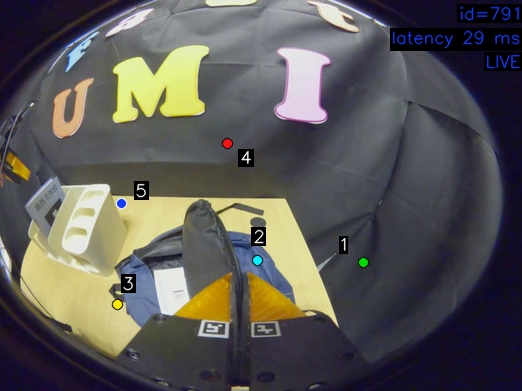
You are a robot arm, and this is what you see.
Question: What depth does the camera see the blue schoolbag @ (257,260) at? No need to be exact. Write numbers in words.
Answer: Forty-two centimetres

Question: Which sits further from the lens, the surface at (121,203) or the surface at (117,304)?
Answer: The surface at (121,203)

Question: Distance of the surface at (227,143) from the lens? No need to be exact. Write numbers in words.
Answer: Fifty-six centimetres

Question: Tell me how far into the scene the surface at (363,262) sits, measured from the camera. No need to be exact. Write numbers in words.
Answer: Seventy-four centimetres

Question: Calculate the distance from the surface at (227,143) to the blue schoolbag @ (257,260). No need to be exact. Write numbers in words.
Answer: Forty-two centimetres

